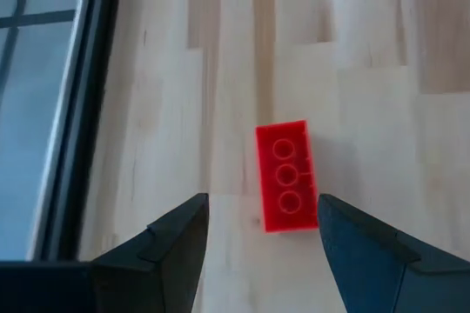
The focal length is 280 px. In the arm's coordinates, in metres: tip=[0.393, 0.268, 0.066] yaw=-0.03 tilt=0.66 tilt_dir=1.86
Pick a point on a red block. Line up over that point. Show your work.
Red block: pixel (286, 177)
Where the gripper would land: (283, 217)
Gap right in the picture ≈ 0.002 m
Gap up in the picture ≈ 0.023 m
Picture right, in the arm's axes = (cos(yaw), sin(yaw)) = (cos(-0.03), sin(-0.03)) = (1.000, -0.030)
Picture up, in the arm's axes = (-sin(yaw), cos(yaw)) = (0.030, 1.000)
Move = gap right × picture right + gap up × picture up = 0.002 × (1.000, -0.030) + 0.023 × (0.030, 1.000) = (0.003, 0.023) m
Target = tip + move = (0.393, 0.268) + (0.003, 0.023) = (0.396, 0.291) m
Distance to move = √(0.003² + 0.023²) = 0.023 m
Lined up to begin with (within 0.02 m)? 0.023 ≥ 0.02, so no
